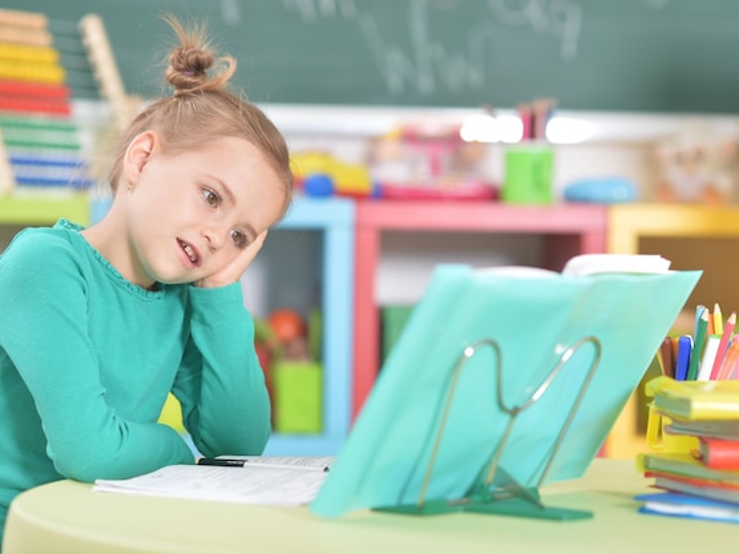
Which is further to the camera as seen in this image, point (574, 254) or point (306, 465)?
point (574, 254)

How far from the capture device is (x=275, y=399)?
9.56ft

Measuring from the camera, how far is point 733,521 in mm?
897

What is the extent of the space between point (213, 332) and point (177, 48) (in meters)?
0.31

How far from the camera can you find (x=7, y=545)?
2.91 ft

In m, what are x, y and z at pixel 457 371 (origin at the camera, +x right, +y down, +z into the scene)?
(0.06, 0.07, 0.85)

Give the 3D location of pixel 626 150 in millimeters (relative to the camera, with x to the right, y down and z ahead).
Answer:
(703, -345, 3341)

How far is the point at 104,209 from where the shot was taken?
110 inches

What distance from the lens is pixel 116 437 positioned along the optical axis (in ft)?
3.60

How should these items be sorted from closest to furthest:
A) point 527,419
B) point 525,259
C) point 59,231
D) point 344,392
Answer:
point 527,419
point 59,231
point 344,392
point 525,259

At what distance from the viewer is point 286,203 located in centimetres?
134

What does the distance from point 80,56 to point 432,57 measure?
0.91 m

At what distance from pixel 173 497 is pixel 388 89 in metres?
2.38

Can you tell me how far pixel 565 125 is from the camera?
326 cm

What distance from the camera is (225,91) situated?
1348 millimetres

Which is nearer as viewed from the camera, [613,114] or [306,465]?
[306,465]

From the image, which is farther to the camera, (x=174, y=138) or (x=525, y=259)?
(x=525, y=259)

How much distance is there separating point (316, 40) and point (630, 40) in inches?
32.8

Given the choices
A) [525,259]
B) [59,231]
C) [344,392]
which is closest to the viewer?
[59,231]

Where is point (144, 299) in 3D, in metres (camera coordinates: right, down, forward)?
(-0.24, 0.02, 1.29)

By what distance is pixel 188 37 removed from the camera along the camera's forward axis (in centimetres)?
137

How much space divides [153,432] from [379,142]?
2.13m

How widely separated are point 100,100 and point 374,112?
2.31ft
